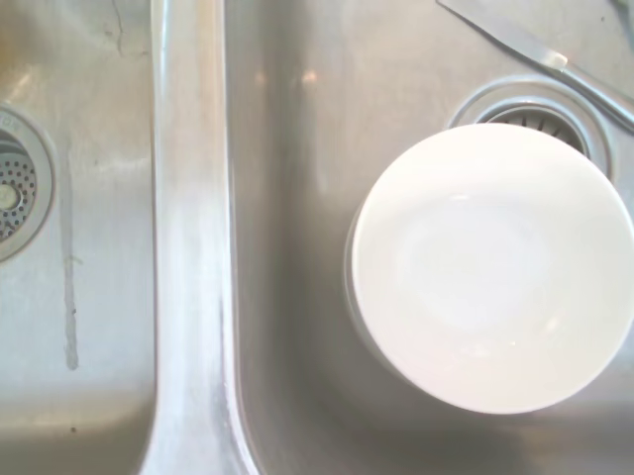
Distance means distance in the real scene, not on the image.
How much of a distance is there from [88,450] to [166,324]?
24.2cm

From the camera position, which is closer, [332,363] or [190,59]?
[190,59]

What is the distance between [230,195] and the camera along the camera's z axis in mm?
233

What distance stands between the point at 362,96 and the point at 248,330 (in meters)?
0.246

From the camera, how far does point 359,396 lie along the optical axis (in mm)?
430

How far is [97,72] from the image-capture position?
0.440m

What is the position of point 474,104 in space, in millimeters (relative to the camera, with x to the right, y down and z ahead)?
(110, -101, 441)

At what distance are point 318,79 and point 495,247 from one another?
18.5 centimetres

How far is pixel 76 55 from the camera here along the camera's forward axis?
44.1 cm

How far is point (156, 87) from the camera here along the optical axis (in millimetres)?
235

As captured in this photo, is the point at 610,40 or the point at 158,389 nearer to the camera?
the point at 158,389

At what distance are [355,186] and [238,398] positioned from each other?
239mm

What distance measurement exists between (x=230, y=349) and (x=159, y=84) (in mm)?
107

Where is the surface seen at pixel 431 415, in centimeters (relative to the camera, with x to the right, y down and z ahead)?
(7.6, 12.6, 43.0)

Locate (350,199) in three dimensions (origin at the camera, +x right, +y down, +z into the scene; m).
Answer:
(0.018, -0.031, 0.437)

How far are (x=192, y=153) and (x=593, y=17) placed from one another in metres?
0.355

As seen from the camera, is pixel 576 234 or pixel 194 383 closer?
pixel 194 383

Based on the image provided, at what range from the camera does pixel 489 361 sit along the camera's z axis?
33.8cm

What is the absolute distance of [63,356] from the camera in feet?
1.412

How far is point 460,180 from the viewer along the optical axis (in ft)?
1.129

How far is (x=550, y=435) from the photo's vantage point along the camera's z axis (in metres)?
0.422
